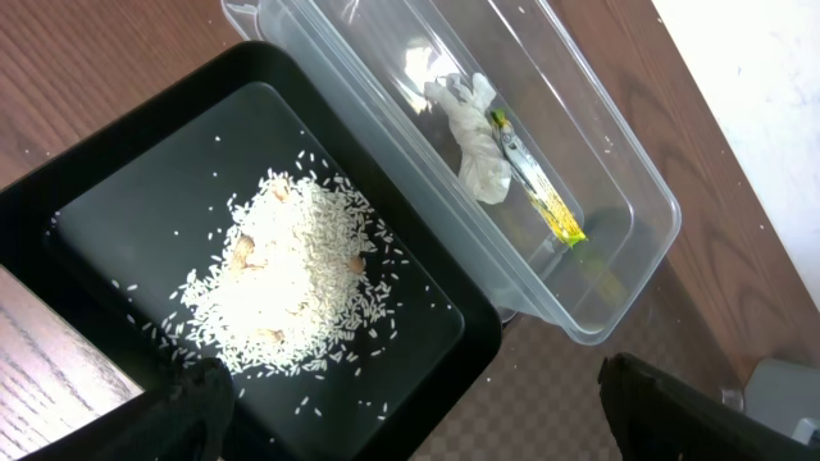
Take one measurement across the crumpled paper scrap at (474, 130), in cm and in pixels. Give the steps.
Real size ≈ 10.7 cm
Edge pixels: (452, 75), (503, 200)
Apparent size = √((503 − 452)² + (200 − 75)²) = 135 px
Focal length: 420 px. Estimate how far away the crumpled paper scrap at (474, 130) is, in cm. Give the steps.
Distance = focal length × real size ÷ apparent size = 420 × 10.7 ÷ 135 = 33.3 cm
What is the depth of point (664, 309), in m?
0.435
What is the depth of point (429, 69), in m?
0.339
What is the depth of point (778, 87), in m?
0.422
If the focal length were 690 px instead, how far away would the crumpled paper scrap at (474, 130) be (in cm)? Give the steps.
Distance = focal length × real size ÷ apparent size = 690 × 10.7 ÷ 135 = 54.7 cm
